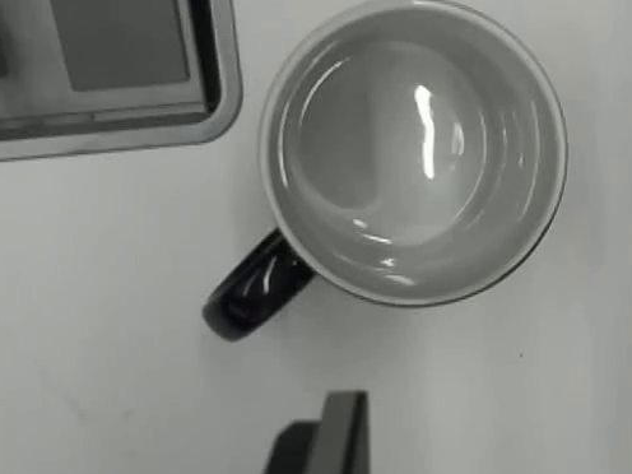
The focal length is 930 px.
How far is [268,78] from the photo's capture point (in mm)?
345

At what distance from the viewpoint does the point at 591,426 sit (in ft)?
1.152

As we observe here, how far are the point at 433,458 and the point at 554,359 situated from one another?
6.1 cm

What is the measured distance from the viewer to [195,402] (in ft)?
1.185

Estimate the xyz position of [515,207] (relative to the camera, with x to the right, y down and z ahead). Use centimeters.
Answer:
(6.0, -0.9, 27.8)

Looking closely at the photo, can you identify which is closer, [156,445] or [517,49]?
[517,49]

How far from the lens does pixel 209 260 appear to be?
35.6cm

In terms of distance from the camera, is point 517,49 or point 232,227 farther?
point 232,227

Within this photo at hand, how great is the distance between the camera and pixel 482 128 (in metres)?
0.329

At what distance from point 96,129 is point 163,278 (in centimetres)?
5.8

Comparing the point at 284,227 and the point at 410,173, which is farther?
the point at 410,173

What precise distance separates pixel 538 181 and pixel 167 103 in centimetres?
15.0

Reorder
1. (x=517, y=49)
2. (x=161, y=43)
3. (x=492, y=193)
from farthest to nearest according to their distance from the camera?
(x=161, y=43)
(x=492, y=193)
(x=517, y=49)

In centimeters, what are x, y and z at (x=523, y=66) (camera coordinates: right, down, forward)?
(5.4, -4.4, 24.1)

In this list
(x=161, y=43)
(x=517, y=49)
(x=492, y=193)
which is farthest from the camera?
(x=161, y=43)

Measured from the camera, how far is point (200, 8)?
345 mm

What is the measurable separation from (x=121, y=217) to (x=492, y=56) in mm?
159

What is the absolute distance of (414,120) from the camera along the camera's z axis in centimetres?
34.0

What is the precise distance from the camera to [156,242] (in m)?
0.356

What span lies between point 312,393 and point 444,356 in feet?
0.171

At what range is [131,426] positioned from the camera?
0.364 meters

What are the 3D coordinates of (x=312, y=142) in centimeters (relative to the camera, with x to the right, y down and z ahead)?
(0.0, -3.4, 34.6)

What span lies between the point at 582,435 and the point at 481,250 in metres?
0.114
